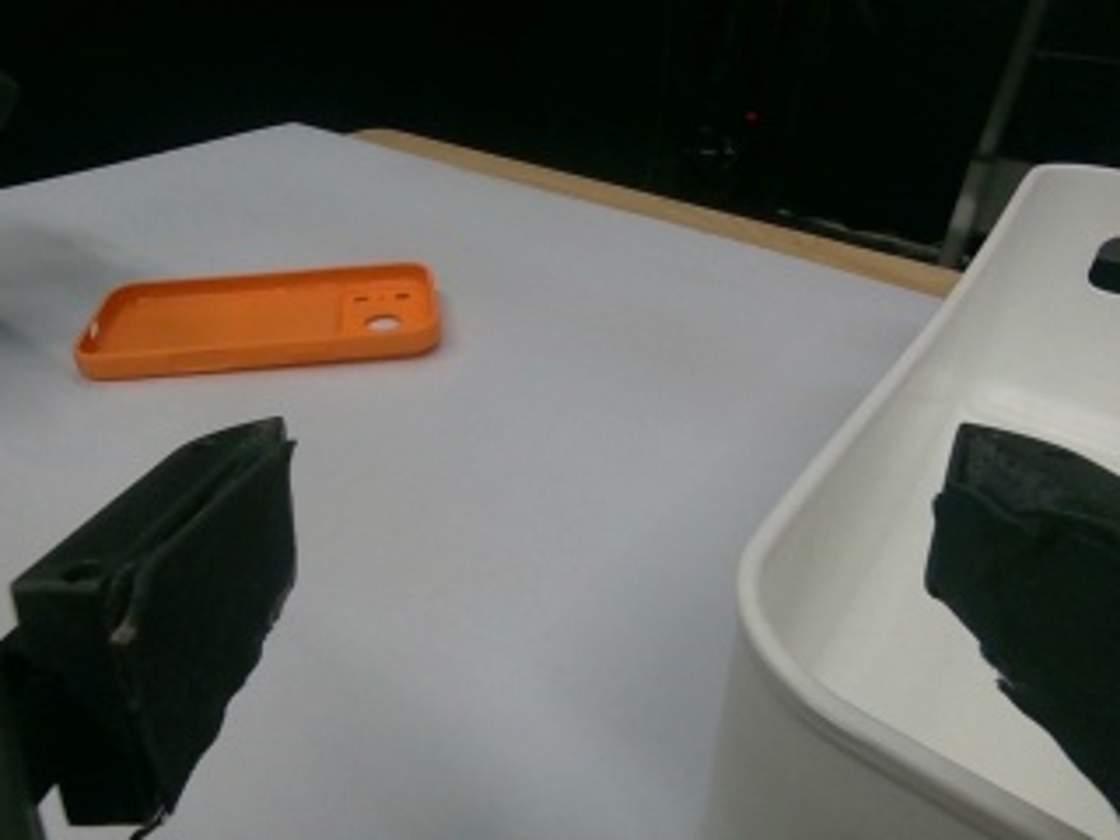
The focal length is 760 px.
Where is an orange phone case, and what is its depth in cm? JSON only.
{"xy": [239, 323], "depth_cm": 35.4}
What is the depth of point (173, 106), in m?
1.086
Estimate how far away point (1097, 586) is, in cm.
6.9
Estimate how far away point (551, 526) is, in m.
0.248
